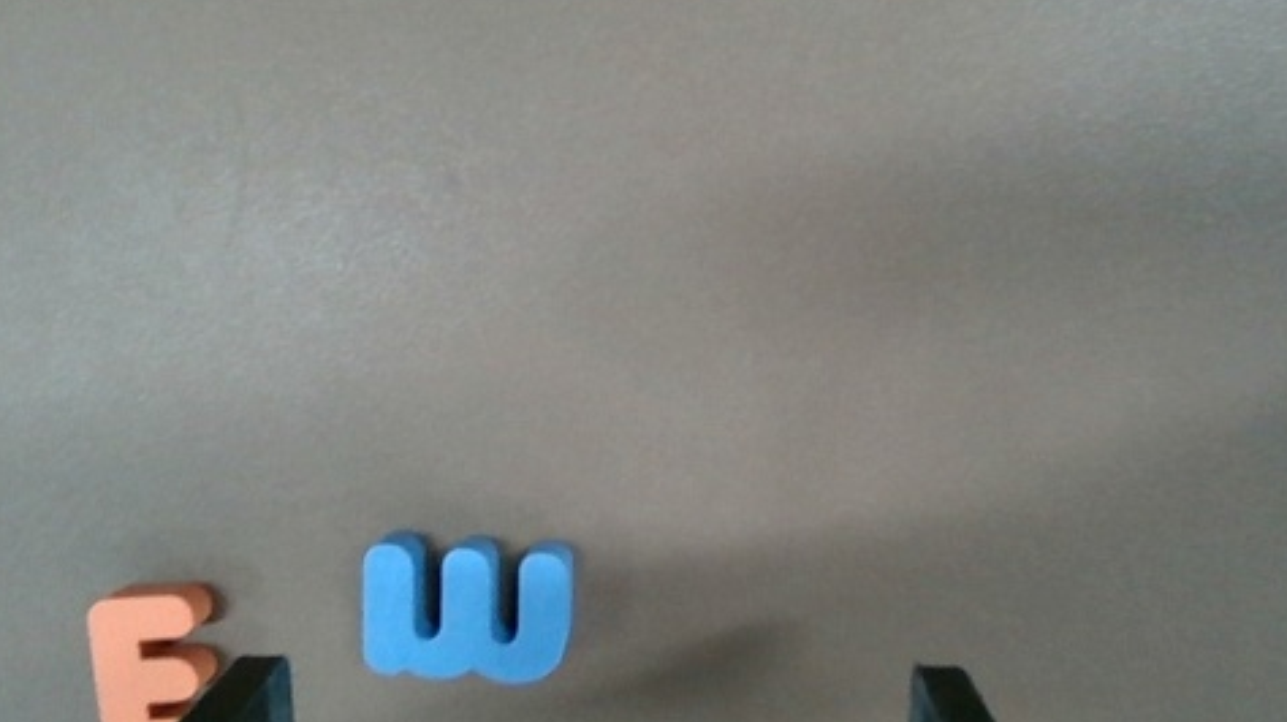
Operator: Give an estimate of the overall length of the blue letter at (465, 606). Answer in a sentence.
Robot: Based on the photo, the length of the blue letter at (465, 606) is estimated at 38 mm.
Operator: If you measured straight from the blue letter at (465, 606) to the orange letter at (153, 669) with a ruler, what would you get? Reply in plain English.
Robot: Straight-line distance, the blue letter at (465, 606) to the orange letter at (153, 669): 60 mm.
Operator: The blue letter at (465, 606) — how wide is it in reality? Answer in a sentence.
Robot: Measured across, the blue letter at (465, 606) comes to 25 mm.
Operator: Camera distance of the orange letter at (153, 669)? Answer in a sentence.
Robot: The distance between the lens and the orange letter at (153, 669) is 192 mm.
